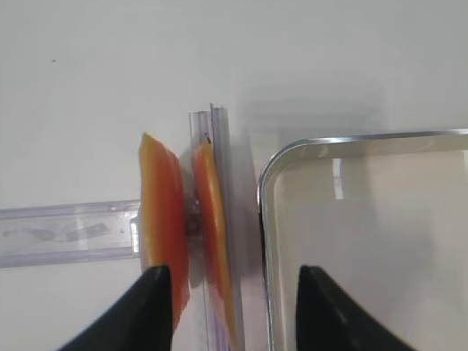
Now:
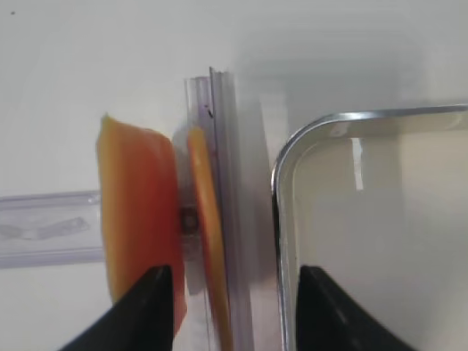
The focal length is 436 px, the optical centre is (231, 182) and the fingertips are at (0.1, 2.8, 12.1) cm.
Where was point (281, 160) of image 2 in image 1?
[265, 177]
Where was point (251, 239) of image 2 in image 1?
[241, 240]
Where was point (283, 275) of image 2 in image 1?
[267, 270]
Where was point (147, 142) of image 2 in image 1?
[168, 158]
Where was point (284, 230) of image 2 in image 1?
[268, 232]
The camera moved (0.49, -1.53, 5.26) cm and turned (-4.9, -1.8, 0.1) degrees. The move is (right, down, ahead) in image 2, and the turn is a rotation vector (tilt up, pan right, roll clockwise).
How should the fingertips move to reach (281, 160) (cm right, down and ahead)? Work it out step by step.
Same point in image 1: (265, 177)
Lens distortion: small
Corrected for the turn = (265, 177) rotated by (4.9, 1.8, -0.1) degrees = (279, 139)
Disparity in y = 139 - 160 = -21 px
Pixels from centre = 139 - 182 = -43 px
Depth = (focal length * move down - pixels from centre * move ahead) / disparity = (436 * (-1.53) - (-43) * 5.26) / (-21) = (-667.08 - (-226.18)) / (-21) = -440.9 / (-21) = 21.0 cm
Right of the camera = (x - centre x) * depth / focal length = (281 - 231) * 21.0 / 436 = 2.4 cm
Down from the camera = (y - centre y) * depth / focal length = (160 - 182) * 21.0 / 436 = -1.1 cm
Offset = (right, down, depth) - fingertips = (2.4, -1.1, 21.0) - (0.1, 2.8, 12.1) = (2.3, -3.9, 8.9) cm
Between the fingers? no
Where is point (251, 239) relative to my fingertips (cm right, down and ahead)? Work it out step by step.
Same point in image 1: (241, 240)
Lens distortion: small
Corrected for the turn = (241, 240) rotated by (4.9, 1.8, -0.1) degrees = (255, 202)
Disparity in y = 202 - 239 = -37 px
Pixels from centre = 202 - 182 = 20 px
Depth = (focal length * move down - pixels from centre * move ahead) / disparity = (436 * (-1.53) - 20 * 5.26) / (-37) = (-667.08 - 105.2) / (-37) = -772.28 / (-37) = 20.9 cm
Right of the camera = (x - centre x) * depth / focal length = (251 - 231) * 20.9 / 436 = 1.0 cm
Down from the camera = (y - centre y) * depth / focal length = (239 - 182) * 20.9 / 436 = 2.7 cm
Offset = (right, down, depth) - fingertips = (1.0, 2.7, 20.9) - (0.1, 2.8, 12.1) = (0.9, -0.1, 8.8) cm
Between the fingers? no
